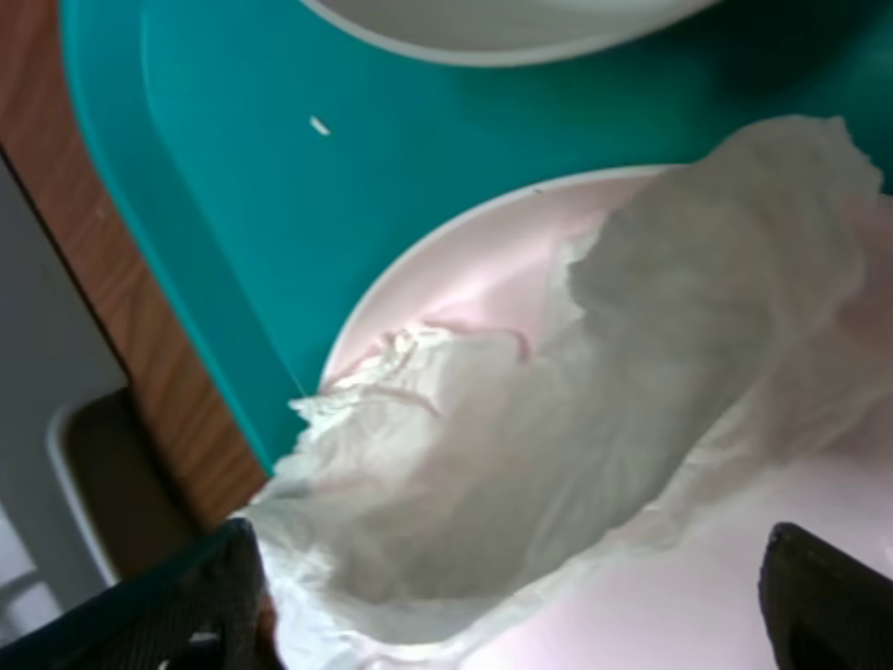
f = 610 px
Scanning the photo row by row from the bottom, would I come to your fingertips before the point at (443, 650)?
No
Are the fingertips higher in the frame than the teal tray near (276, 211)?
No
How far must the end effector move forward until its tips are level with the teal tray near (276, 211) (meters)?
About 0.096 meters
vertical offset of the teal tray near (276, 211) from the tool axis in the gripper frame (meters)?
0.032 meters up
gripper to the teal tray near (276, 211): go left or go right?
Left
